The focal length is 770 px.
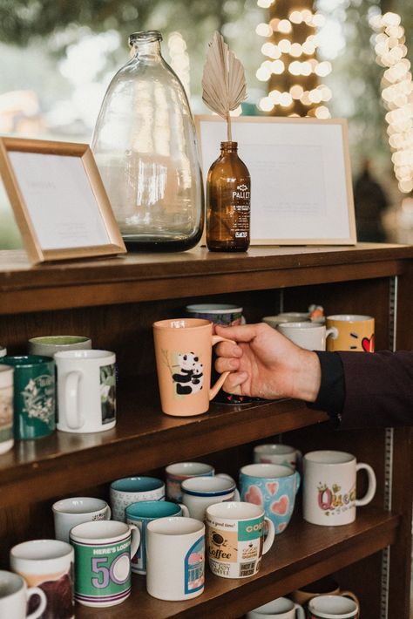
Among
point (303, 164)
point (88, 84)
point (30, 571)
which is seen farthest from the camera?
point (88, 84)

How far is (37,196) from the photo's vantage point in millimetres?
1025

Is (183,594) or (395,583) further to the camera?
(395,583)

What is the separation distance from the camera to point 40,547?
1.17 m

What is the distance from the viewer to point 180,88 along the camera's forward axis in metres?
1.34

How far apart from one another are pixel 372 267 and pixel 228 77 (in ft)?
1.50

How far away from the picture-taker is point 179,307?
1587 mm

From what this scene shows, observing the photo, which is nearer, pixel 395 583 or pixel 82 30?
pixel 395 583

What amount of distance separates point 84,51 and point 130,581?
2.30 metres

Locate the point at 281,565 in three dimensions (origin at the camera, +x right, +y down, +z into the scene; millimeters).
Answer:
(133, 452, 1364)

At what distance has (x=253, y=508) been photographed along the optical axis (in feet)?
4.50

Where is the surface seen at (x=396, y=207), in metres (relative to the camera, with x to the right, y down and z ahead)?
(1.20, -0.64, 4.84)

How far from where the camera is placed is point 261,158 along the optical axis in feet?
5.06

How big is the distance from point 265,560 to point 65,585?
42cm

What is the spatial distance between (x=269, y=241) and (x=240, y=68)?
0.33m

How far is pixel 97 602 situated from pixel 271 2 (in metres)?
3.35

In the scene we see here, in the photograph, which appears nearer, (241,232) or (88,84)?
(241,232)

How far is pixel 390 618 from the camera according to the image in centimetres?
167

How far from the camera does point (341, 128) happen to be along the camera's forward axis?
1620 mm

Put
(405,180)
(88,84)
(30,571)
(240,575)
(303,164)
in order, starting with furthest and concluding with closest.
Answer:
(405,180), (88,84), (303,164), (240,575), (30,571)

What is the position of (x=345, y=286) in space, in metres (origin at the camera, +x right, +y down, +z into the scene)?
(0.30, -0.05, 1.68)

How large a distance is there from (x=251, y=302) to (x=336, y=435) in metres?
0.36

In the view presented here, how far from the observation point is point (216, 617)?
48.9 inches
